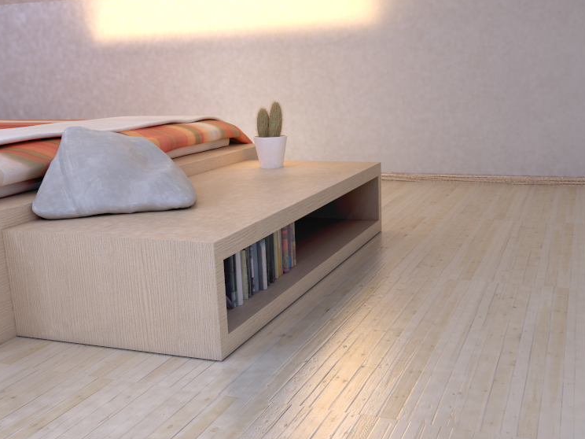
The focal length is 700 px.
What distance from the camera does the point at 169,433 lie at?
4.58 ft

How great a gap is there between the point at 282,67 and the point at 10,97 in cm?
228

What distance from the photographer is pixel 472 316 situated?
6.46 feet

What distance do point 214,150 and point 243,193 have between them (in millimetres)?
914

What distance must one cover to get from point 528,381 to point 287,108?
3.33m

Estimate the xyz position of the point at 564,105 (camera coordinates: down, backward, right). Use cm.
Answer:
(-66, -397, 157)

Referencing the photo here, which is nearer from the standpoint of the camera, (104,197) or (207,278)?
(207,278)

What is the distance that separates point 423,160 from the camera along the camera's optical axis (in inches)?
172

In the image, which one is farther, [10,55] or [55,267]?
[10,55]

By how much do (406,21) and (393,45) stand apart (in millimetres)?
156

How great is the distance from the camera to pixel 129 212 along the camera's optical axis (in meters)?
2.07

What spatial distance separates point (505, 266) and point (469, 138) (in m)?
1.91

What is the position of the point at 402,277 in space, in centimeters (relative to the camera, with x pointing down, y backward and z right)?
(20, -238, 38)

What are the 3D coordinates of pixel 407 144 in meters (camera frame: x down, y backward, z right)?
(-0.47, -4.38, 0.73)

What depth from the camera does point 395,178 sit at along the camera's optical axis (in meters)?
4.42

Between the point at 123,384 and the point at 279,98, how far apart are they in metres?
3.25

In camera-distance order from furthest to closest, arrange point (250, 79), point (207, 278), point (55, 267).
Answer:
point (250, 79)
point (55, 267)
point (207, 278)

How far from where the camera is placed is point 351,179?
2.64 metres

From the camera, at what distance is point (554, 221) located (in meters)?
3.13

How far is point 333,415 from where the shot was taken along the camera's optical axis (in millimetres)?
1434

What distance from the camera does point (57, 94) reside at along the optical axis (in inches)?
209

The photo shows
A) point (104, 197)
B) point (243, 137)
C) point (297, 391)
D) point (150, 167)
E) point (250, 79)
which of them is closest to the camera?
point (297, 391)

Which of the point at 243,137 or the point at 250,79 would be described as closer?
the point at 243,137
